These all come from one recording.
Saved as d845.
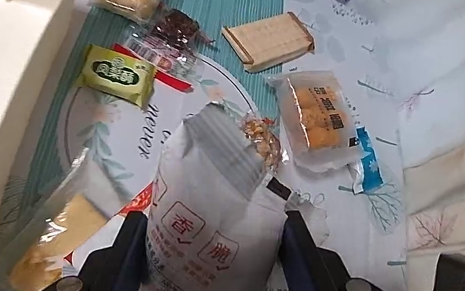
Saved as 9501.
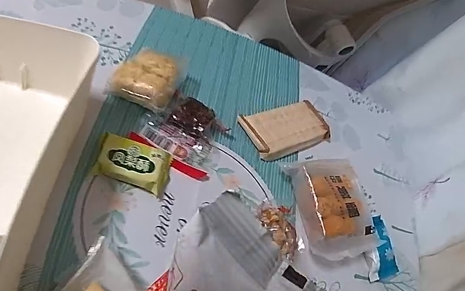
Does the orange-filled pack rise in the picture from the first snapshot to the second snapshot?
no
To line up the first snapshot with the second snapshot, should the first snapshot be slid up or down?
down
